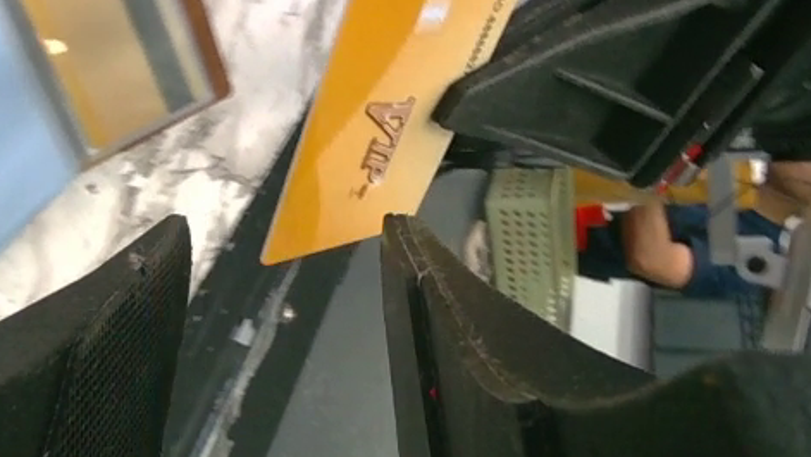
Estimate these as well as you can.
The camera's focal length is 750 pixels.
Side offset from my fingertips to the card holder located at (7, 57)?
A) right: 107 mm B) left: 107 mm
B)
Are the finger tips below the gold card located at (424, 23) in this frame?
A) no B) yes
B)
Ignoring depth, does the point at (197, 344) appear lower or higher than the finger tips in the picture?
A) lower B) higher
A)
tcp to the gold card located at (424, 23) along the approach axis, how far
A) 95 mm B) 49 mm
B)
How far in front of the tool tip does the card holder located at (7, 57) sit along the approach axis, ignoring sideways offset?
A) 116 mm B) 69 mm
A)
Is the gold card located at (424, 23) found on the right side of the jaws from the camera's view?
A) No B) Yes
B)
